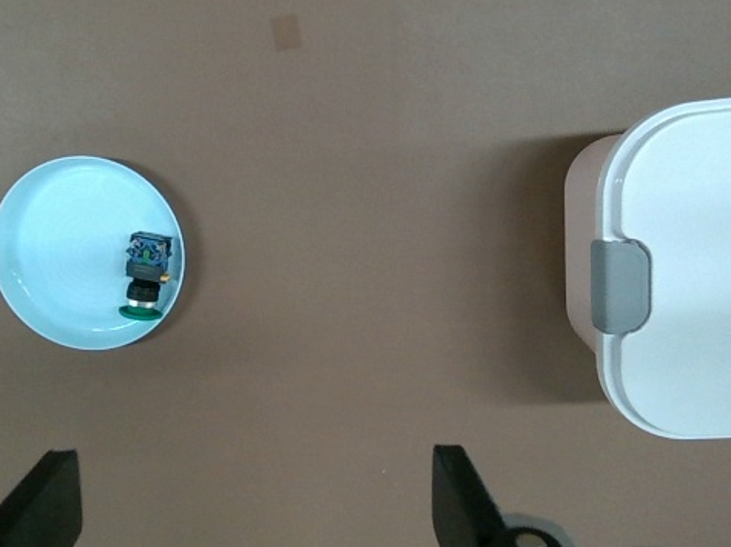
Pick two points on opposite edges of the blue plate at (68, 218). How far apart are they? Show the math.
Physical size ~ 18.7 cm
Edge pixels: (21, 318), (153, 187)
Size in pixels = sqrt((153 - 21)**2 + (318 - 187)**2) = 186 px
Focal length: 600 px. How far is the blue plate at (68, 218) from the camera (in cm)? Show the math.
Depth = focal length * physical size / size in pixels = 600 * 18.7 / 186 = 60.3 cm
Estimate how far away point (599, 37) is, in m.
0.526
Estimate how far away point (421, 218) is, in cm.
55.9
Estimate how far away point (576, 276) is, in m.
0.506
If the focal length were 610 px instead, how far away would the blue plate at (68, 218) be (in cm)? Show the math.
Depth = focal length * physical size / size in pixels = 610 * 18.7 / 186 = 61.3 cm
